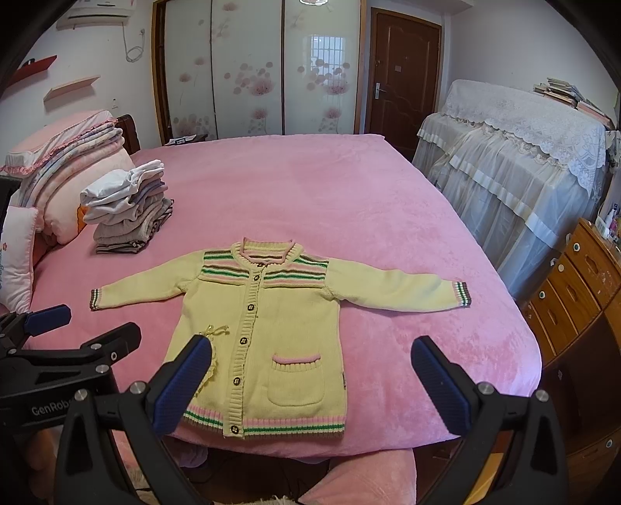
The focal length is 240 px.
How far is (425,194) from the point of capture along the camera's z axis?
2.569 feet

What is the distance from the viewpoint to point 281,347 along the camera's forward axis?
35.9cm

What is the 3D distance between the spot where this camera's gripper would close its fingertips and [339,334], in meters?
0.265

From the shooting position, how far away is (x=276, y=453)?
277 millimetres

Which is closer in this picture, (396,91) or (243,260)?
(243,260)

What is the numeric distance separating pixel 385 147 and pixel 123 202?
1.347 meters

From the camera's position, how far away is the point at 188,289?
43.3 centimetres

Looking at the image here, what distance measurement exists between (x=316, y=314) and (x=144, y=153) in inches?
80.18

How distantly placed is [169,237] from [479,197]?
1.468 metres

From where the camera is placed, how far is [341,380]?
0.318 metres

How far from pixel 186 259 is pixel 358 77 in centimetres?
224.6

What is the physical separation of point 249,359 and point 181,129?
2705mm

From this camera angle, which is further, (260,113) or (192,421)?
(260,113)

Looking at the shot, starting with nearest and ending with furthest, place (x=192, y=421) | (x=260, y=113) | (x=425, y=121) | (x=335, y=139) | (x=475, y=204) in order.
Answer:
1. (x=192, y=421)
2. (x=475, y=204)
3. (x=335, y=139)
4. (x=425, y=121)
5. (x=260, y=113)

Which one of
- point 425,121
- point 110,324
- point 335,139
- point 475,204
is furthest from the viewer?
point 425,121

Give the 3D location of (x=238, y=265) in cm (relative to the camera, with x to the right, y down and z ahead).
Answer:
(-15.8, -0.4, 49.4)

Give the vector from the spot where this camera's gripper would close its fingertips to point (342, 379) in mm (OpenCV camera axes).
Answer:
(43, 126, 189)

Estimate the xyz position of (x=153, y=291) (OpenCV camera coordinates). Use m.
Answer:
(-0.348, 0.052, 0.439)

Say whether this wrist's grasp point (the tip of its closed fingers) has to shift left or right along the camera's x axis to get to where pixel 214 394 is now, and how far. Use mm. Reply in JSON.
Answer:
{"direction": "left", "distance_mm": 143}

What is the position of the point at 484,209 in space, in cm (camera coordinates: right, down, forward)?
(96.2, -32.6, 104.7)

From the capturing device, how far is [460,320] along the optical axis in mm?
394

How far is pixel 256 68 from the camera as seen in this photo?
1.617m

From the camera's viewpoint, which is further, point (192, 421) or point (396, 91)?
point (396, 91)

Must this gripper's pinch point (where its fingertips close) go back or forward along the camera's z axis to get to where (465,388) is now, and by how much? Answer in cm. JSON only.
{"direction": "back", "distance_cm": 6.1}

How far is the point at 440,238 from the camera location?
0.589 m

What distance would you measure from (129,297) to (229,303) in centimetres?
25.9

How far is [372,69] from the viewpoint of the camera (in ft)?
6.566
